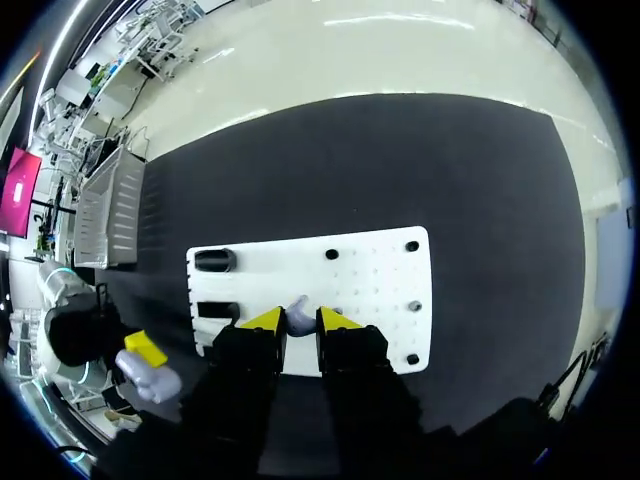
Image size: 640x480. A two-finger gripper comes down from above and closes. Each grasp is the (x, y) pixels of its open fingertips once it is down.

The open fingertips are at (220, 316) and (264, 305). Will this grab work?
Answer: No

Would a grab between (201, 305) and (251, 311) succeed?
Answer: Yes

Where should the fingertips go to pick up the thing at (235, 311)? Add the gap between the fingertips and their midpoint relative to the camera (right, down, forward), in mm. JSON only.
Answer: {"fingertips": [[222, 292], [225, 324]], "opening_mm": 41, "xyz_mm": [-101, 90, 229]}

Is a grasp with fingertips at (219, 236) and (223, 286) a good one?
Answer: Yes

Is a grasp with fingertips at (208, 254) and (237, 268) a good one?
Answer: No

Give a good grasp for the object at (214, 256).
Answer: [[222, 241], [223, 281]]

